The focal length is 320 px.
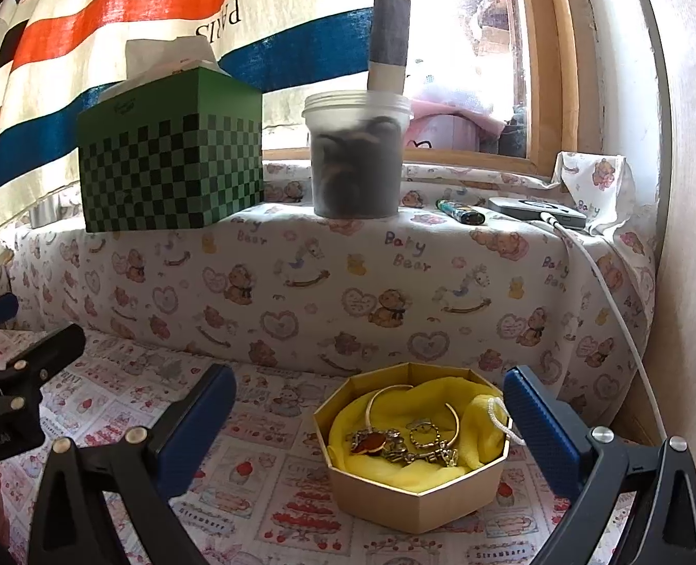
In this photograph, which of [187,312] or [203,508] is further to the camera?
[187,312]

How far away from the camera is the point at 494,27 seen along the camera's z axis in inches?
12.29

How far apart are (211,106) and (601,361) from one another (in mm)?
437

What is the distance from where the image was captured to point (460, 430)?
181mm

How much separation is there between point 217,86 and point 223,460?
28.8cm

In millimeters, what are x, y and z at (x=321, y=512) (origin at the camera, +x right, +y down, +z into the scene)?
(-18, 136, 152)

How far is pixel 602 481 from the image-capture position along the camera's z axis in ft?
0.134

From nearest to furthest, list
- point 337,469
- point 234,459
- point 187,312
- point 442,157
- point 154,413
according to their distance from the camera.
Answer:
point 337,469
point 234,459
point 154,413
point 187,312
point 442,157

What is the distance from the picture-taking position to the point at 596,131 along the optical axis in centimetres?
26.1

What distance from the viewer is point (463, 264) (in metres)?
0.227

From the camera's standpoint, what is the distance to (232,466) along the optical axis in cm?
18.1

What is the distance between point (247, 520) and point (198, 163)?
24.7cm

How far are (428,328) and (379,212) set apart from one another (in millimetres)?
106

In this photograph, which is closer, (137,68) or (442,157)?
(137,68)

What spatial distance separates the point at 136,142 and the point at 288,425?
0.268 metres

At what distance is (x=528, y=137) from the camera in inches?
13.41

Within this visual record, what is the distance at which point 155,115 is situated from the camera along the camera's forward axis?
0.199 meters

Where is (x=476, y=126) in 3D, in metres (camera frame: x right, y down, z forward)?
(0.180, -0.223, 0.385)

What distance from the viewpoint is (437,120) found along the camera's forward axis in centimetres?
37.4

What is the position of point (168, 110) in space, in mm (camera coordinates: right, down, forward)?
(-146, -135, 196)

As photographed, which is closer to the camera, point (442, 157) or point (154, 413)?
point (154, 413)

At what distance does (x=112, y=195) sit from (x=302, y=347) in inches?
9.32

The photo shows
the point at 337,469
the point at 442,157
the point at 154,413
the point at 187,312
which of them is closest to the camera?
the point at 337,469
